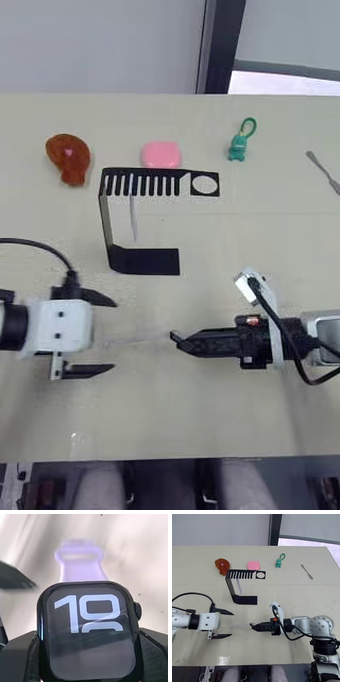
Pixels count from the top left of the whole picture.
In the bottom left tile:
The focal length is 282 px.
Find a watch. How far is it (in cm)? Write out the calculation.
Location: (90, 637)
Endpoints: (39, 640), (139, 634)
Span in the image = √((139 − 39)² + (640 − 634)²) = 100 px
Actual span ≈ 3.3 cm
Depth = focal length × actual span ÷ span in the image = 282 × 3.3 ÷ 100 = 9.3 cm
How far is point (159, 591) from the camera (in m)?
0.153
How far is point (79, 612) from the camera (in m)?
0.098
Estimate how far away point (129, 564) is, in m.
0.177
